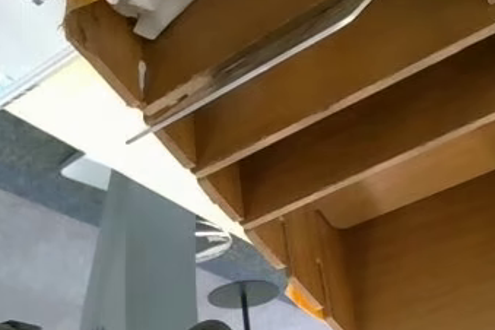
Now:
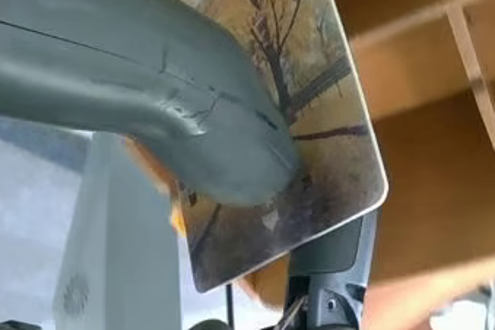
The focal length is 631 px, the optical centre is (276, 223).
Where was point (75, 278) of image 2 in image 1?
[97, 327]
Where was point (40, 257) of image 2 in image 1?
[57, 310]
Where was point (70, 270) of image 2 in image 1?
[91, 322]
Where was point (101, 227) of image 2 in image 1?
[121, 277]
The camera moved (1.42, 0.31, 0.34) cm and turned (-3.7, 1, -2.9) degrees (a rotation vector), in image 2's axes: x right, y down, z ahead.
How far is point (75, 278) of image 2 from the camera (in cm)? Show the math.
Same point in image 1: (97, 327)
Lens distortion: small
With the camera's turn undone = (97, 327) rotated by (3.7, -1, 2.9) degrees = (83, 277)
Disparity in x = 83 - 75 = 8 px, too small to triangulate
Depth by eye ≈ 133.3 cm
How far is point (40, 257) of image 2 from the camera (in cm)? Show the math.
Same point in image 1: (57, 310)
Lens distortion: small
With the camera's turn undone = (57, 310) rotated by (3.7, -1, 2.9) degrees = (43, 258)
Disparity in x = 43 - 40 = 3 px, too small to triangulate
Depth by eye ≈ 239.6 cm
